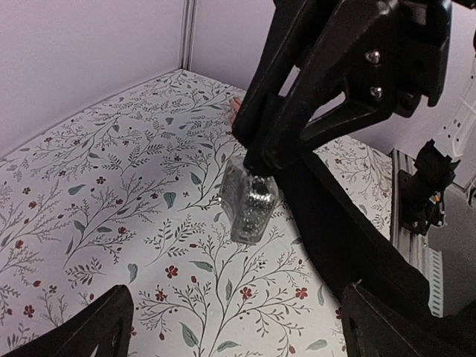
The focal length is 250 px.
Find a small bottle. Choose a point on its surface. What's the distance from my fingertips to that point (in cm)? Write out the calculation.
Where the fingertips would meet: pixel (236, 303), depth ≈ 9.4 cm
Small bottle: pixel (248, 196), depth ≈ 10.4 cm
Forward = object depth - fingertip depth = 10.4 - 9.4 = 1.0 cm
Right of the fingertips ≈ 0.5 cm
Down from the fingertips ≈ -4.3 cm
Straight-line distance = sqrt(forward^2 + right^2 + down^2) = sqrt(1.0^2 + 0.5^2 + (-4.3)^2) = 4.4 cm
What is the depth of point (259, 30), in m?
0.643
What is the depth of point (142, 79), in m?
0.692
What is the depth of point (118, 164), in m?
0.412
